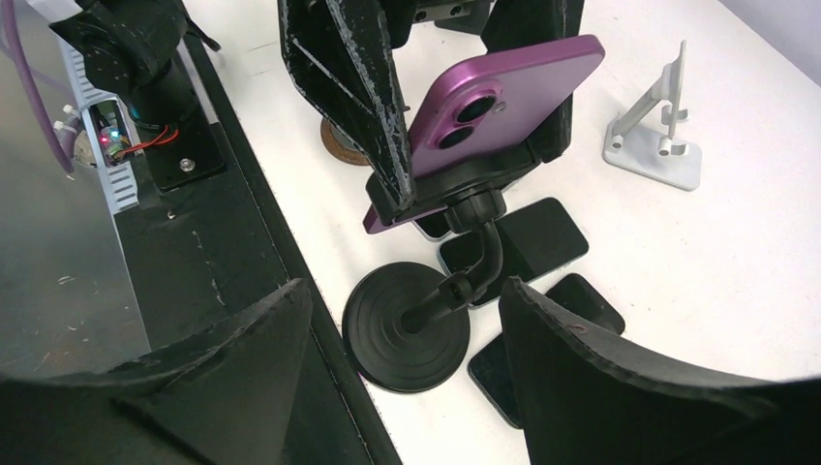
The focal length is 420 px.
How deep is the black phone near (542,237) relative to the fingertips, in the gripper's pointing direction (cm)? Round it. Tell me briefly.

Around 19 cm to go.

The gripper tips — how far from the phone stand near (642,150) (cm)? Round it. Tell me briefly.

44 cm, roughly.

if the hand moves 7 cm straight ahead, does it still fall short of the purple phone near (500,91)

No.

Estimate the left/right move needed to align the gripper with the black phone near (542,237). Measure in cm. Round it. Tell me briefly.

About 13 cm to the right, I think.

am I lined up on the purple phone near (500,91) to within 2.8 cm

No.

